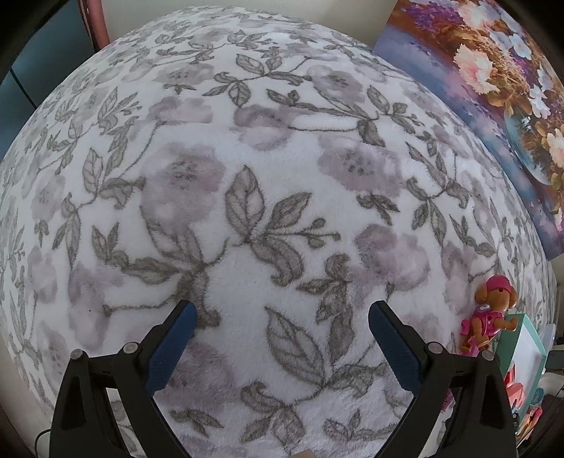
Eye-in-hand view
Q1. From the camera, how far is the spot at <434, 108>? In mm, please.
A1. 201 mm

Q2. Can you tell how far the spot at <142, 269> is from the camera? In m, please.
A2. 0.116 m

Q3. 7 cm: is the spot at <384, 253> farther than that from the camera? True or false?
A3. true

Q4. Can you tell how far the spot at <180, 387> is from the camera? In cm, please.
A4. 10.1 cm

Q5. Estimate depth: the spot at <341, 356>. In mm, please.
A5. 118 mm

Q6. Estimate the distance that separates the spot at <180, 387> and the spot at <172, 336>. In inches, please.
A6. 2.0 in

